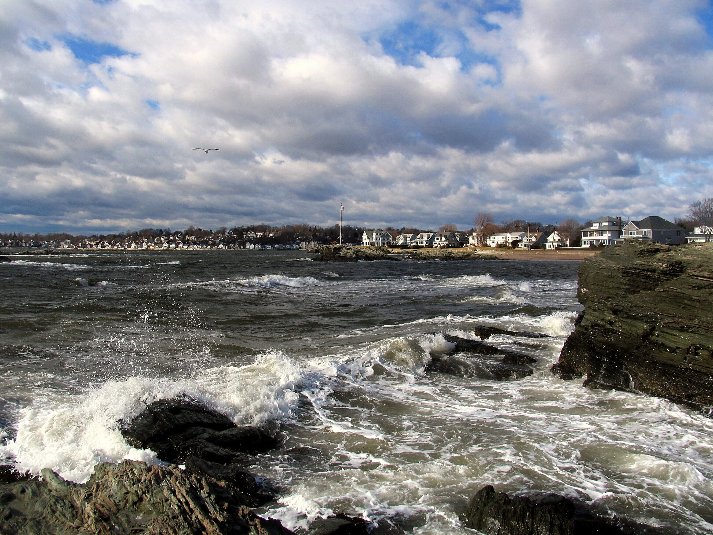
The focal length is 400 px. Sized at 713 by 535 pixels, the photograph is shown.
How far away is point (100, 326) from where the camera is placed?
44.1 feet

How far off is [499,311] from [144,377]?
1442cm

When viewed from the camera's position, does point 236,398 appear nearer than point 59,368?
Yes

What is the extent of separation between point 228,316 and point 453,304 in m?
10.7

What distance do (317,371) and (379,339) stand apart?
3.68 m

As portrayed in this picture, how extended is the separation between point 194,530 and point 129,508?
0.71 metres

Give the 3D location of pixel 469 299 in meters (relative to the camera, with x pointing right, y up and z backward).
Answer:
(6.23, -1.75, -21.92)

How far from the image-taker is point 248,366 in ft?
29.6

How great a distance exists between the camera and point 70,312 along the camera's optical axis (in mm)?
15478

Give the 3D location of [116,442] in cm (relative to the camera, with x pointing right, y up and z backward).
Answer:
(-304, -222, -506)

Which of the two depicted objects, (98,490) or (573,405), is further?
(573,405)

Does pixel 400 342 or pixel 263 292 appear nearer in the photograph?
pixel 400 342

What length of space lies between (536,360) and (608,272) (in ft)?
9.28

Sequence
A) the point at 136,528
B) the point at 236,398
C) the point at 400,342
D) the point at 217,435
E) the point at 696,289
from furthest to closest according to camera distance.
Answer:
the point at 400,342
the point at 696,289
the point at 236,398
the point at 217,435
the point at 136,528

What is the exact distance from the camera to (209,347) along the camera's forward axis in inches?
439

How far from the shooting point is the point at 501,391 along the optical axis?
26.5 feet

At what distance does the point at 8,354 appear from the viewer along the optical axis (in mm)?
9717

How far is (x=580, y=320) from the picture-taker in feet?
35.7

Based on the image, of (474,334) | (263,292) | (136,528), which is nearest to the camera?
(136,528)

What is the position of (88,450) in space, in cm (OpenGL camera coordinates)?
(-330, -226, -492)

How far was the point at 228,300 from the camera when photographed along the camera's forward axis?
66.2 feet

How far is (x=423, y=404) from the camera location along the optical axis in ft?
23.8

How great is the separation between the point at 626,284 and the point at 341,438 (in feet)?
25.5
